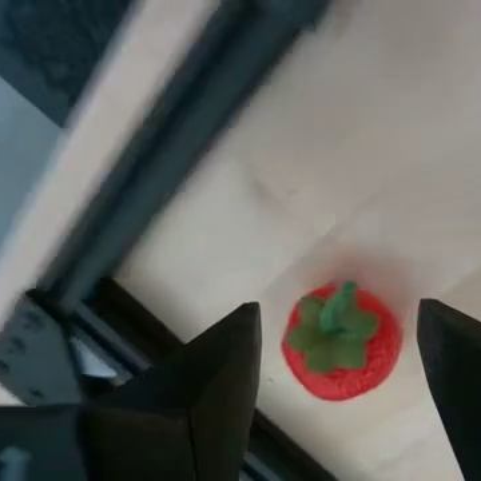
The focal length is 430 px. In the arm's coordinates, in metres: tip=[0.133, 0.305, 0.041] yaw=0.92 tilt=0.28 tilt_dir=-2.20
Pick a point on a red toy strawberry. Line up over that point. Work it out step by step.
Red toy strawberry: at (341, 342)
Going straight down, the gripper lands at: (363, 252)
Offset right in the image ≈ -0.002 m
Offset up in the image ≈ -0.022 m
Image right, in the arm's axes = (cos(yaw), sin(yaw)) = (cos(0.92), sin(0.92)) = (0.606, 0.796)
Image up, in the arm's axes = (-sin(yaw), cos(yaw)) = (-0.796, 0.606)
Move = offset right * image right + offset up * image up = -0.002 * (0.606, 0.796) + (-0.022) * (-0.796, 0.606) = (0.016, -0.015) m
Goal = tip + move = (0.133, 0.305) + (0.016, -0.015) = (0.149, 0.290) m
Distance to move = sqrt(0.016^2 + (-0.015)^2) = 0.022 m
Lined up to begin with (within 0.02 m)? 0.022 >= 0.02, so no
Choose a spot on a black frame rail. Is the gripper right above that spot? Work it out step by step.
Black frame rail: at (76, 301)
Going straight down, the gripper lands at: (363, 252)
Offset right in the image ≈ -0.112 m
Offset up in the image ≈ -0.026 m
Image right, in the arm's axes = (cos(yaw), sin(yaw)) = (cos(0.92), sin(0.92)) = (0.606, 0.796)
Image up, in the arm's axes = (-sin(yaw), cos(yaw)) = (-0.796, 0.606)
Move = offset right * image right + offset up * image up = -0.112 * (0.606, 0.796) + (-0.026) * (-0.796, 0.606) = (-0.047, -0.105) m
Goal = tip + move = (0.133, 0.305) + (-0.047, -0.105) = (0.086, 0.200) m
Distance to move = sqrt((-0.047)^2 + (-0.105)^2) = 0.115 m
Lined up (within 0.02 m)? 0.115 >= 0.02, so no
